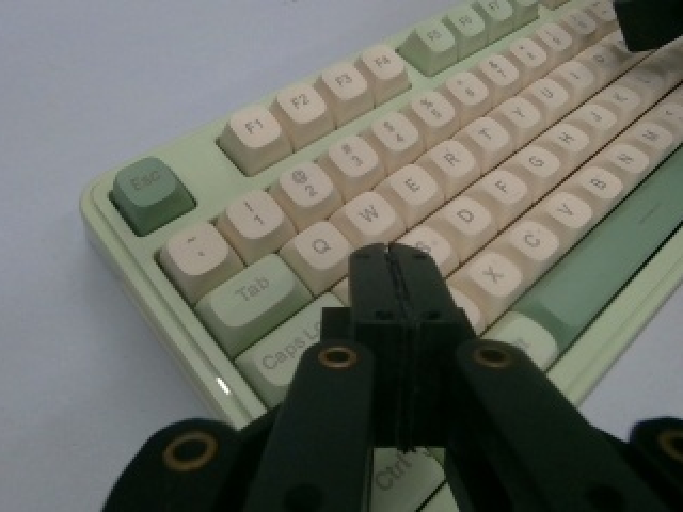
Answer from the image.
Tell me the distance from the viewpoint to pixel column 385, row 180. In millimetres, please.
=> 149 mm
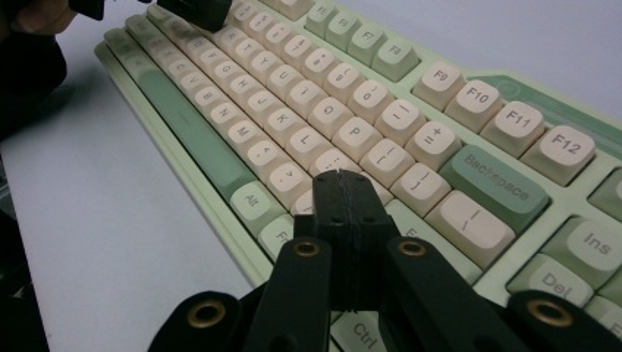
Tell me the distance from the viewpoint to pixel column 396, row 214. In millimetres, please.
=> 125 mm
